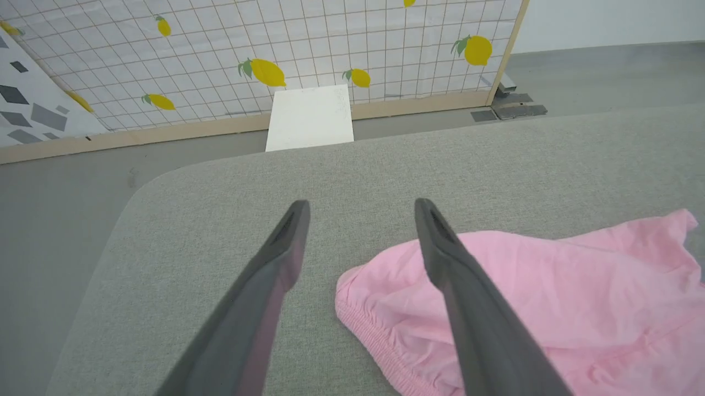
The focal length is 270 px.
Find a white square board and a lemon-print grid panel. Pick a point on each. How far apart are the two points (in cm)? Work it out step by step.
White square board: pixel (310, 117), depth ≈ 71.9 cm
Lemon-print grid panel: pixel (264, 55), depth ≈ 70.3 cm
Offset across the image ≈ 20.2 cm
Depth offset = 71.9 - 70.3 = 1.6 cm
Straight-line distance = sqrt(offset across the image^2 + depth offset^2) = sqrt(20.2^2 + 1.6^2) = 20.3 cm
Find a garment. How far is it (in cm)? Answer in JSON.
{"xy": [550, 296], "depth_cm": 18.2}
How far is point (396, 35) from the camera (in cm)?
69.3
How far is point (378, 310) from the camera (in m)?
0.198
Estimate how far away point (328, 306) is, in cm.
22.2
